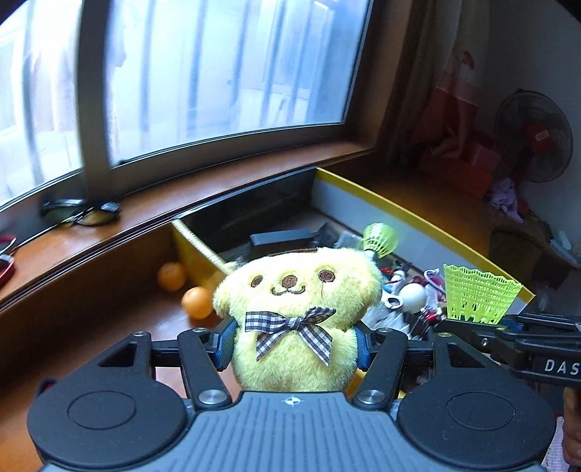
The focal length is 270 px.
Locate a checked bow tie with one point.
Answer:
(293,323)

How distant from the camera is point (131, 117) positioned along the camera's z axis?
33.4 centimetres

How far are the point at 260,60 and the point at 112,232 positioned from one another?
0.490 m

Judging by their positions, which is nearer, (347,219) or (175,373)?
(175,373)

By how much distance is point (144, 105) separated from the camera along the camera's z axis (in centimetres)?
34.7

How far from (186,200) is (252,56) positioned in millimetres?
381

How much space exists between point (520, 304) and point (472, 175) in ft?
2.555

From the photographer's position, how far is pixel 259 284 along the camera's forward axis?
129mm

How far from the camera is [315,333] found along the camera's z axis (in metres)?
0.109

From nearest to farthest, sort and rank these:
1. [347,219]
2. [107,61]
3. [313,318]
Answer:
[313,318] → [107,61] → [347,219]

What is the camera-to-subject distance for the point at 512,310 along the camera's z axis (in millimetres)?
372

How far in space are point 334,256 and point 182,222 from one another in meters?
0.276

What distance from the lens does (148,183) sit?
0.391m

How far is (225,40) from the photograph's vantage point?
1.366ft

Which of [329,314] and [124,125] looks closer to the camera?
[329,314]

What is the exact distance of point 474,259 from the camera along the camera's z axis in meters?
0.401

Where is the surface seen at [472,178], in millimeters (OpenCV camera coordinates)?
(750, -296, 936)

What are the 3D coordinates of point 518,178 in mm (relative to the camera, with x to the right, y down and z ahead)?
(1118, -351, 973)
